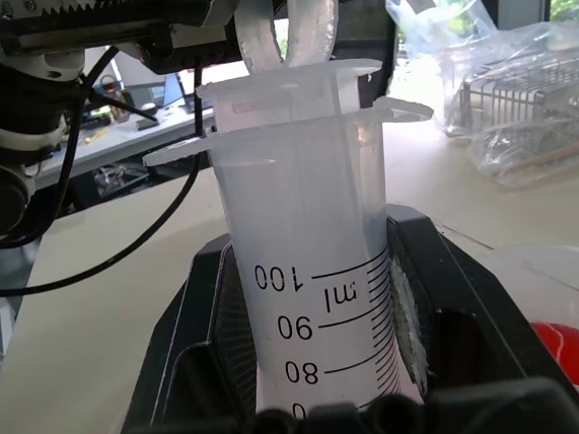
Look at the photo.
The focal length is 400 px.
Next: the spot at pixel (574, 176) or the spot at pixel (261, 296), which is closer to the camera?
The spot at pixel (261, 296)

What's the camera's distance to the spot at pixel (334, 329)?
7.7 cm

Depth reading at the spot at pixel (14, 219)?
24.6 cm

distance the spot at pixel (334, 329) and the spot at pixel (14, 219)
24.9 cm

